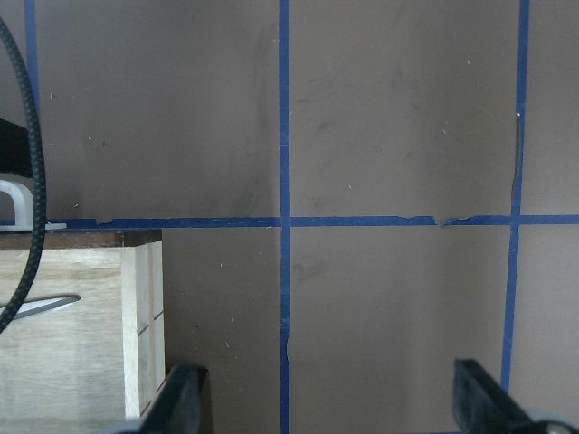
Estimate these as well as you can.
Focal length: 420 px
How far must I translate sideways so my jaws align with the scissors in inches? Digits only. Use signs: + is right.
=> -7.9
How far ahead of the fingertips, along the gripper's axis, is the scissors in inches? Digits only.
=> 5.5
